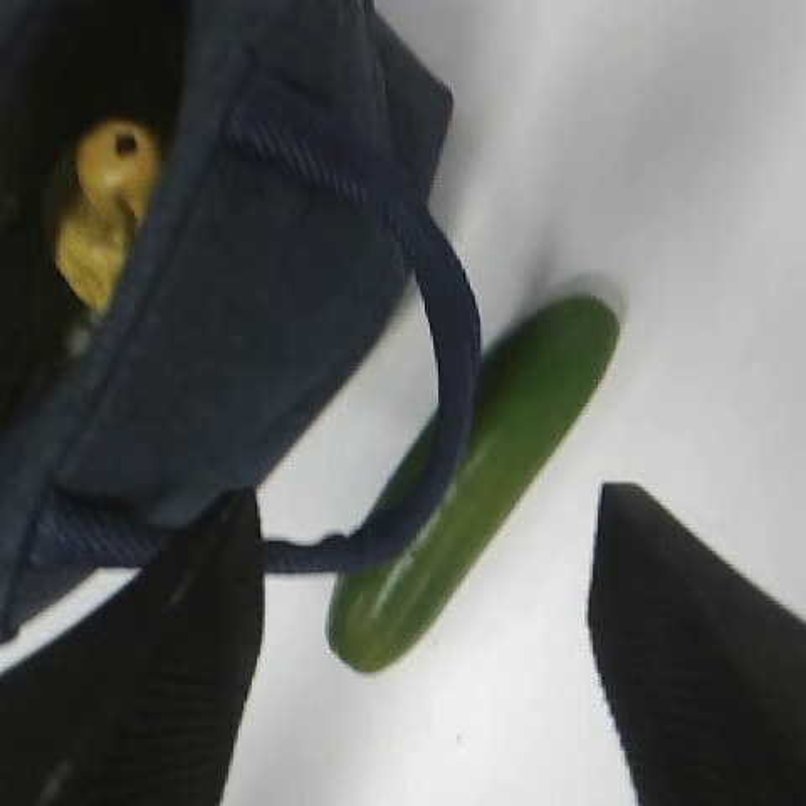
1. For the cucumber seen at <482, 477>, what's the left/right correction for the gripper?
1.0 inches to the right
2. Along the gripper's pointing direction, how far is the fingertip plane from the cucumber seen at <482, 477>?
6.7 inches
